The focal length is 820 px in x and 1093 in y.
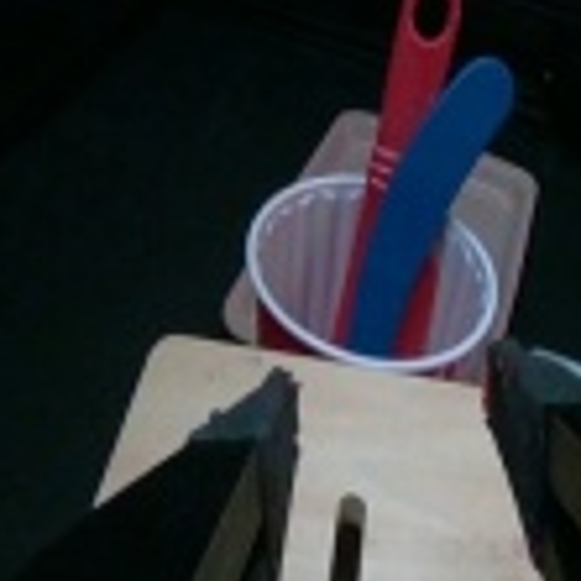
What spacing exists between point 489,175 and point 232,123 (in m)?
0.185

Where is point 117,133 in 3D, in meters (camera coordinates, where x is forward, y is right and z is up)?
(0.573, -0.117, 0.081)

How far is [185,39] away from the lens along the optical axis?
2.198 feet

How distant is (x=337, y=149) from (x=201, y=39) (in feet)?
0.536

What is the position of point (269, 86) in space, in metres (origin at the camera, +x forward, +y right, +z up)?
(0.631, -0.015, 0.117)

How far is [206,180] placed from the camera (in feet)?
1.785

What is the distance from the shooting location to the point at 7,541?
1.183 ft

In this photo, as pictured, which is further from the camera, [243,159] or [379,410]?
[243,159]

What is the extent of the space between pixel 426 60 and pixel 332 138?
236 mm

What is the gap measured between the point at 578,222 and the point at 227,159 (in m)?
0.243

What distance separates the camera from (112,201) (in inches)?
20.50

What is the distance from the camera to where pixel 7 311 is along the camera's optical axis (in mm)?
452

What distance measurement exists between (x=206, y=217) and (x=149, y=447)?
27.3 centimetres

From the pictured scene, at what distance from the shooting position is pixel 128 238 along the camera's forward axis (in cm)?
49.9

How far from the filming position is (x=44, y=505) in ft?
1.227

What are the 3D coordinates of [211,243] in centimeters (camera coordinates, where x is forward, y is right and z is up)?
(50.0, -4.6, 2.1)

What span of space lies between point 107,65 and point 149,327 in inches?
9.47

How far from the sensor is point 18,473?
385 mm

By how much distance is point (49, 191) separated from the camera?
1.723ft
